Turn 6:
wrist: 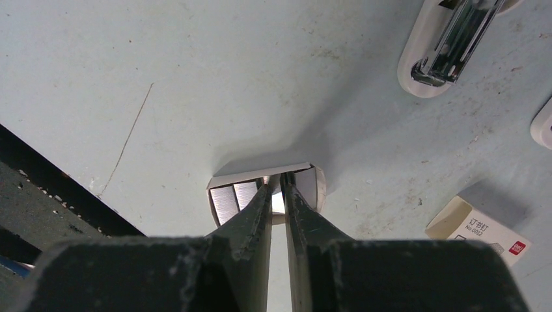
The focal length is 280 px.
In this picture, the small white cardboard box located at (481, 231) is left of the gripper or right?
right

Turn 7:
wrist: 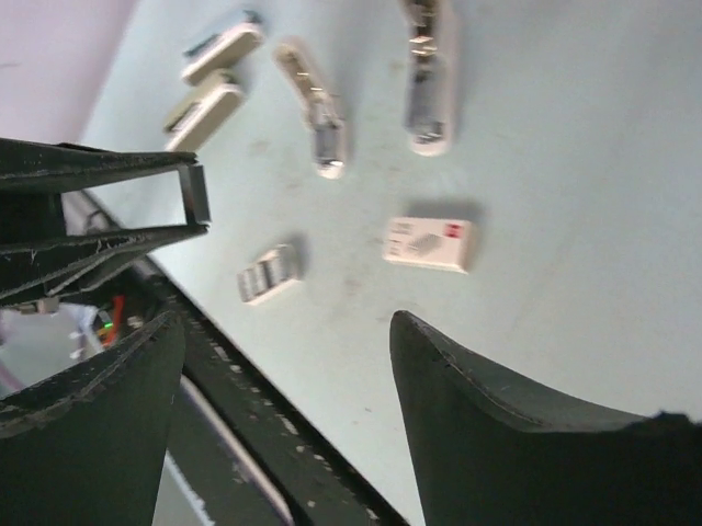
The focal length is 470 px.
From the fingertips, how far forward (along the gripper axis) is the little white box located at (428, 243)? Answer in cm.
approximately 12.2 centimeters

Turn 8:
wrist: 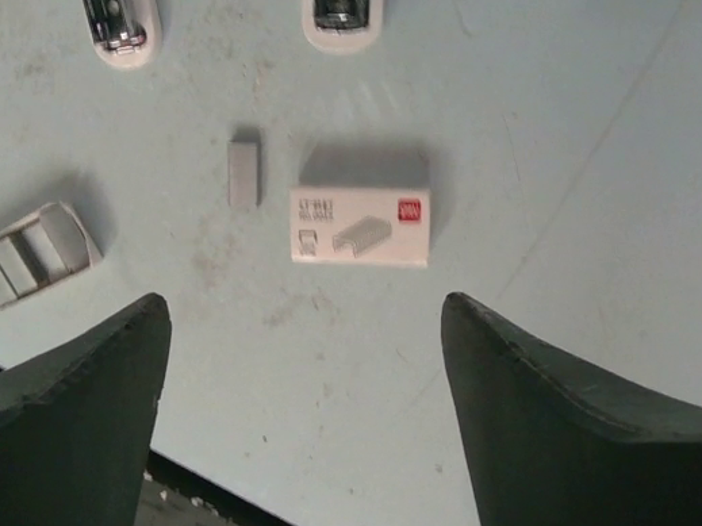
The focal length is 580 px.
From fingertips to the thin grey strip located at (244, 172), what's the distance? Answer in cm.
approximately 10.3 centimeters

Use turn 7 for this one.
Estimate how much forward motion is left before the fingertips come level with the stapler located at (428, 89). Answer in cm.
approximately 20.9 centimeters

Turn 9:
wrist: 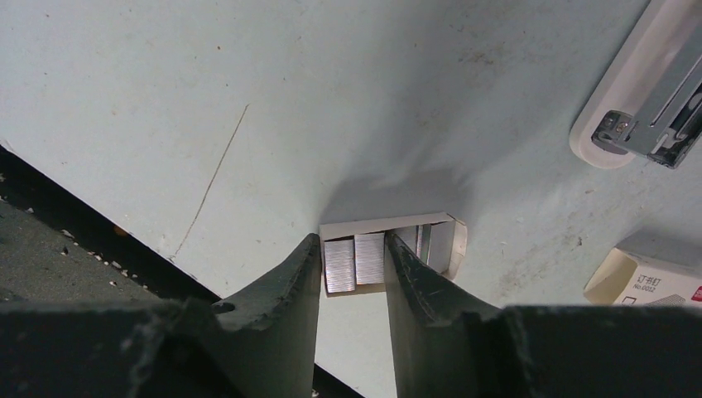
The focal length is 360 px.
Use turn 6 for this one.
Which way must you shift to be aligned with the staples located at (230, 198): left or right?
left

